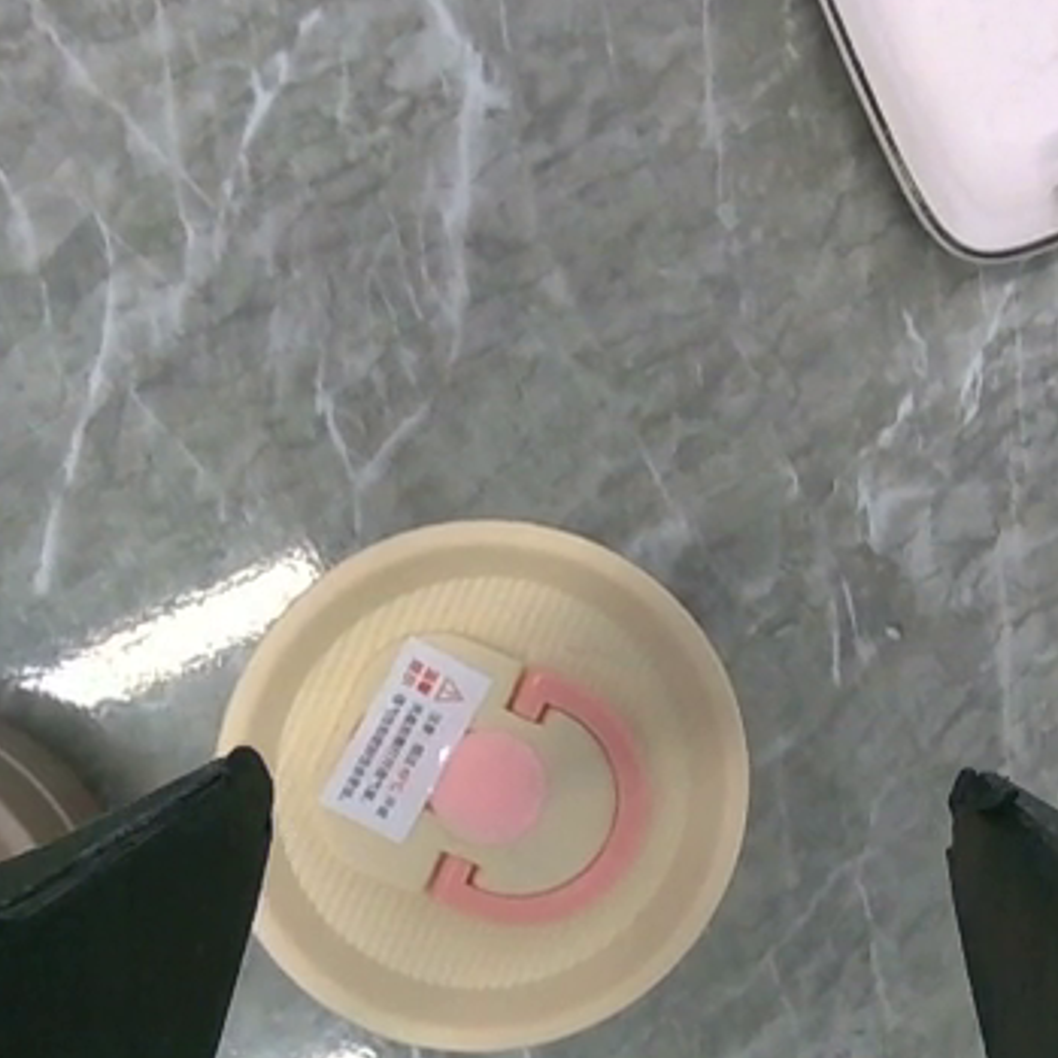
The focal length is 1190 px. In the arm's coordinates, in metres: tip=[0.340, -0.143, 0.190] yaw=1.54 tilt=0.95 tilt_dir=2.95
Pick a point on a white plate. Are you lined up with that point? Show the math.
White plate: pixel (1053, 37)
Spot straight below the gripper: (517, 754)
Error right in the image: about 0.158 m
Error up in the image: about 0.208 m
Image right, in the arm's axes = (cos(yaw), sin(yaw)) = (cos(1.54), sin(1.54)) = (0.031, 1.000)
Image up, in the arm's axes = (-sin(yaw), cos(yaw)) = (-1.000, 0.031)
Move = error right * image right + error up * image up = 0.158 * (0.031, 1.000) + 0.208 * (-1.000, 0.031) = (-0.203, 0.164) m
New position = tip + move = (0.340, -0.143) + (-0.203, 0.164) = (0.137, 0.021) m
Distance to move = sqrt((-0.203)^2 + 0.164^2) = 0.261 m
Lined up (within 0.02 m)? 0.261 >= 0.02, so no
